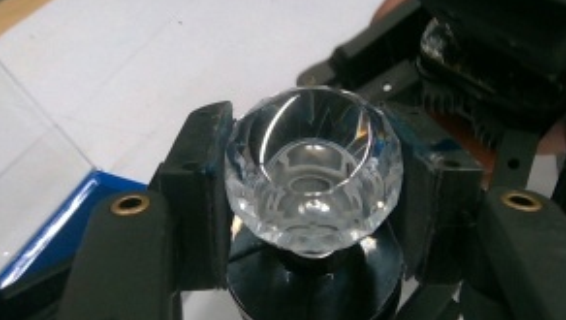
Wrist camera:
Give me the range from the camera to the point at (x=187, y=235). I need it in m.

I'd estimate 0.083 m.

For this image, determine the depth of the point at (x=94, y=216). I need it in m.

The camera is 0.073 m from the point at (x=94, y=216).

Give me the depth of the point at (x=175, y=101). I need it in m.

Its depth is about 0.330 m.

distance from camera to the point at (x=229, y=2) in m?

Somewhere near 0.437 m.

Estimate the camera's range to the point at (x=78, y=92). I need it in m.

The camera is 0.343 m from the point at (x=78, y=92).

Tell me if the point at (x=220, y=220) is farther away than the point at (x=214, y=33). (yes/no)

No.

